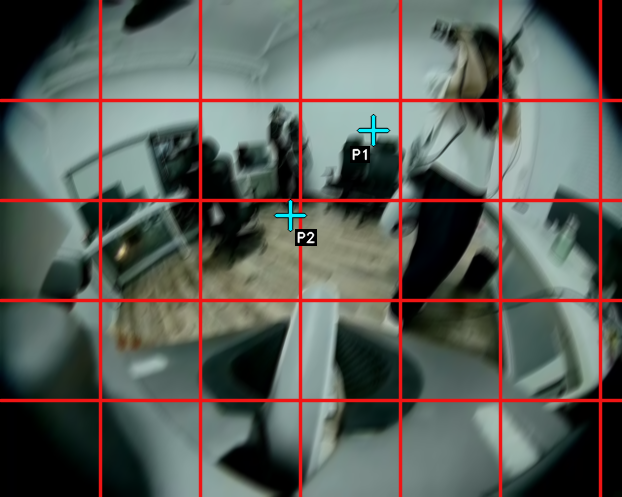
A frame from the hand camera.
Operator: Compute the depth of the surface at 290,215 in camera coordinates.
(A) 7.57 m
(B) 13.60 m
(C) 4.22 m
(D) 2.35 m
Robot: (D) 2.35 m
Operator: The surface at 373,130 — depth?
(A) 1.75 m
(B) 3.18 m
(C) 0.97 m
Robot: (A) 1.75 m
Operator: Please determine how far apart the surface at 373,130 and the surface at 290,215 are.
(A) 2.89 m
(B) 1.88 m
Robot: (B) 1.88 m
